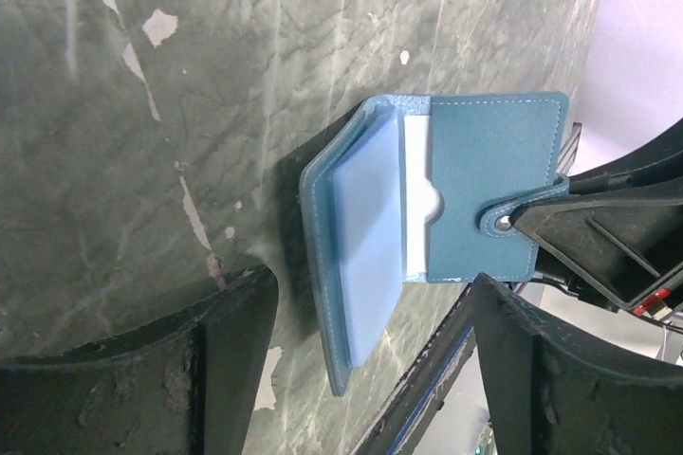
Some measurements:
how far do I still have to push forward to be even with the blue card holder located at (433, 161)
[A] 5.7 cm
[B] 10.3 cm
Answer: A
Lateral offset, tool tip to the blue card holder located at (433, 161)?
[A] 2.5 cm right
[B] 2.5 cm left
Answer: A
